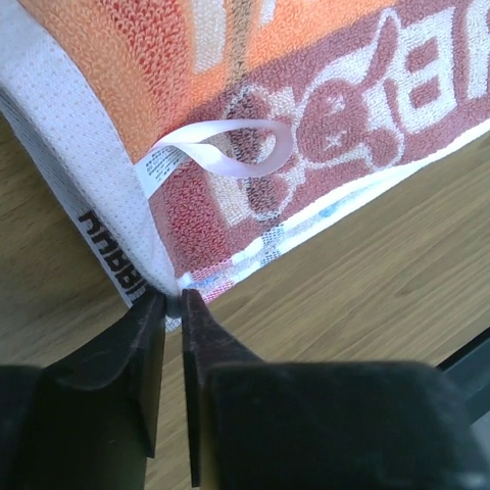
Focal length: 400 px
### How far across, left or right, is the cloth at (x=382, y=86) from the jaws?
78 millimeters right

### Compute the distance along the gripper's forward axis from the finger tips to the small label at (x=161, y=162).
roughly 17 millimeters

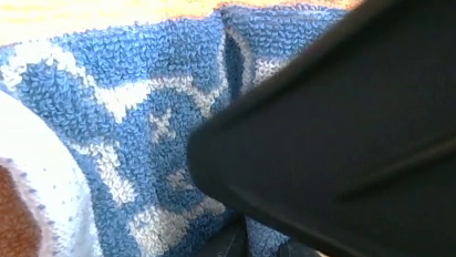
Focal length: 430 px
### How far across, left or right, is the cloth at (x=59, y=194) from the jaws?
27 millimeters left

